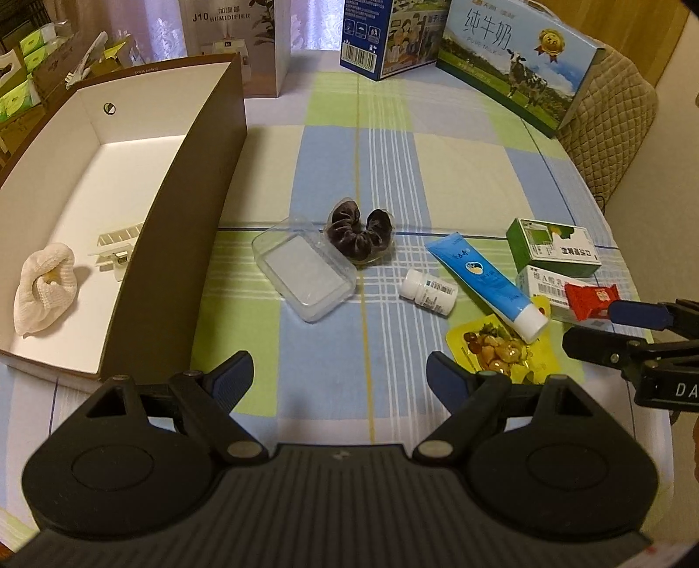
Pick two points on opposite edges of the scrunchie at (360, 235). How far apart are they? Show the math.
Actual size ≈ 5.8 cm
Edges: (327, 221), (390, 243)
Size in the image = √((390 - 327)² + (243 - 221)²) = 67 px
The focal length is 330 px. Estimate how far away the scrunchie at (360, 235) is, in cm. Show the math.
Distance from the camera = focal length · actual size / size in the image = 330 · 5.8 / 67 = 28.6 cm
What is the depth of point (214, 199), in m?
0.282
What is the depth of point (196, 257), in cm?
25.0
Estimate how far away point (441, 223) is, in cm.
32.6
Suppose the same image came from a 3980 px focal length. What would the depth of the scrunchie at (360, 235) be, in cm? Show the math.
Distance from the camera = focal length · actual size / size in the image = 3980 · 5.8 / 67 = 344.5 cm
